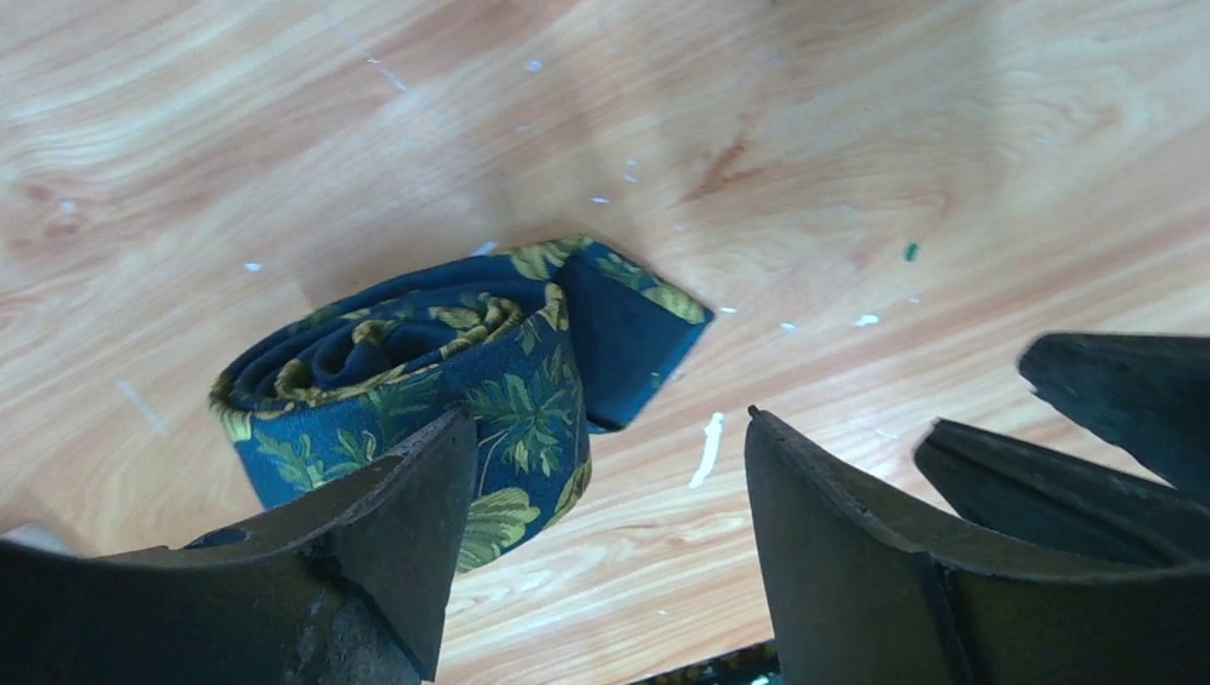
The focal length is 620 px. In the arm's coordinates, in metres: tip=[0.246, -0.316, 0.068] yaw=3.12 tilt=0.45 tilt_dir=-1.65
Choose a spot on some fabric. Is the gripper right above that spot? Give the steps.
Fabric: at (535, 334)
Where the gripper would land: (606, 333)
Gap right in the image ≈ -0.018 m
Gap up in the image ≈ 0.018 m
Image right, in the arm's axes = (cos(yaw), sin(yaw)) = (cos(3.12), sin(3.12)) = (-1.000, 0.022)
Image up, in the arm's axes = (-sin(yaw), cos(yaw)) = (-0.022, -1.000)
Move = gap right × image right + gap up × image up = -0.018 × (-1.000, 0.022) + 0.018 × (-0.022, -1.000) = (0.018, -0.018) m
Goal = tip + move = (0.246, -0.316) + (0.018, -0.018) = (0.264, -0.334) m
Length of the move = √(0.018² + (-0.018)²) = 0.025 m
Lined up (within 0.02 m)? 0.025 ≥ 0.02, so no
